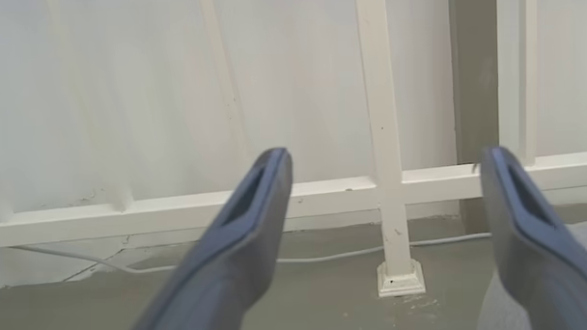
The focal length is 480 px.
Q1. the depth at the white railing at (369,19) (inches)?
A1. Around 23.3 in

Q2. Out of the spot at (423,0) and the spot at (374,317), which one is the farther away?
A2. The spot at (423,0)

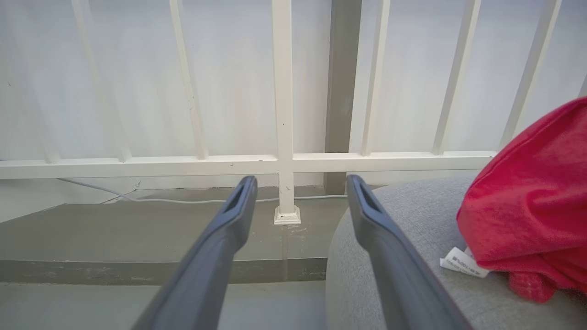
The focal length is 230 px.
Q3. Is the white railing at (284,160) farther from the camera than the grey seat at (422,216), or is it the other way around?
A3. The white railing

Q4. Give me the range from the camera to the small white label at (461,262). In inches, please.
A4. Around 5.9 in

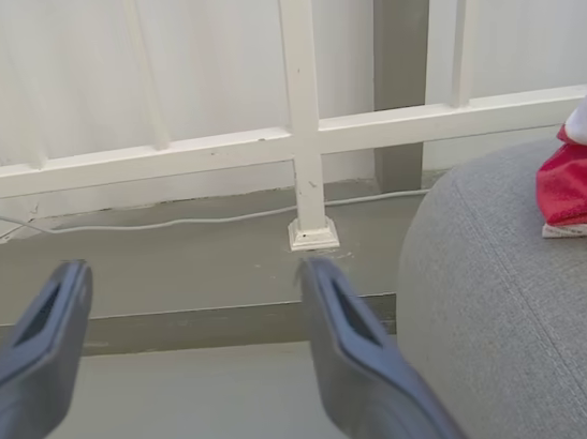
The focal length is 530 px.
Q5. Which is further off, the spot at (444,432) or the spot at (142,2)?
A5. The spot at (142,2)

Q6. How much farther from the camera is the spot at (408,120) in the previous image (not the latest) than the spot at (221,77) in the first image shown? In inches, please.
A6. 5.1 in

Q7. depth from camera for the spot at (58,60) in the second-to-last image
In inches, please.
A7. Around 25.2 in

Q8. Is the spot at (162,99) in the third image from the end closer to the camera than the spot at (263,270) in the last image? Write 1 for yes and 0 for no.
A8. 0

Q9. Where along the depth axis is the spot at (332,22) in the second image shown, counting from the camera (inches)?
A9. Around 24.8 in

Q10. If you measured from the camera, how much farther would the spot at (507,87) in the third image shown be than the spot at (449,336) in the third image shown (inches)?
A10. Around 24.2 in

